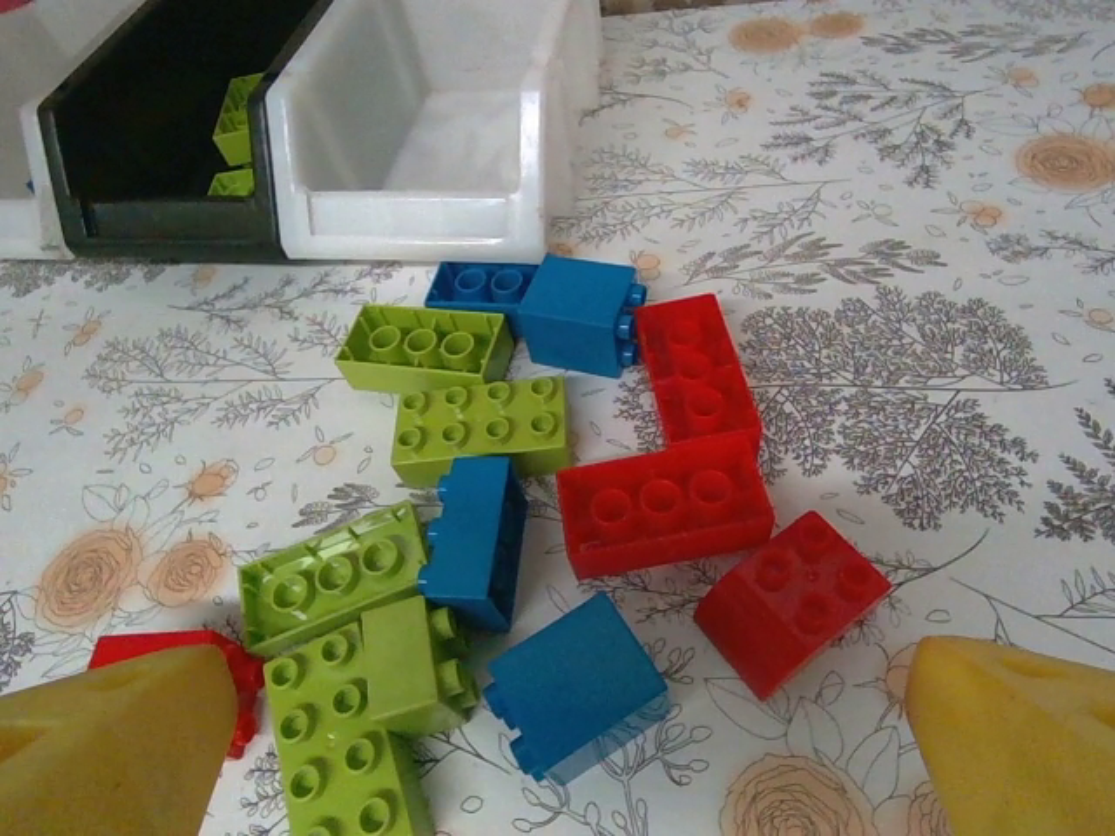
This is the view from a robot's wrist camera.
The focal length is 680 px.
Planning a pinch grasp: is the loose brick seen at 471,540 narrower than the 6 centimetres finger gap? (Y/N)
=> Y
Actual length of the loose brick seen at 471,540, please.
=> From one end to the other, the loose brick seen at 471,540 is roughly 5.1 centimetres.
